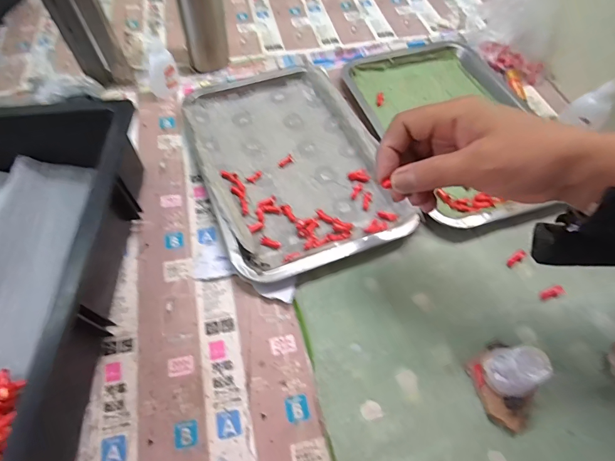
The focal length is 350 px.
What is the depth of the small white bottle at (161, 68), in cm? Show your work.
Opposite edges: (158, 38), (165, 98)
True span: about 8.3 cm
Span in the image = sqrt((165 - 158)^2 + (98 - 38)^2) = 60 px
Depth = focal length * true span / span in the image = 350 * 8.3 / 60 = 48.4 cm
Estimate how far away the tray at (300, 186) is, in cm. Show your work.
Opposite edges: (263, 73), (334, 262)
True span: about 25.1 cm
Span in the image = sqrt((334 - 263)^2 + (262 - 73)^2) = 202 px
Depth = focal length * true span / span in the image = 350 * 25.1 / 202 = 43.5 cm
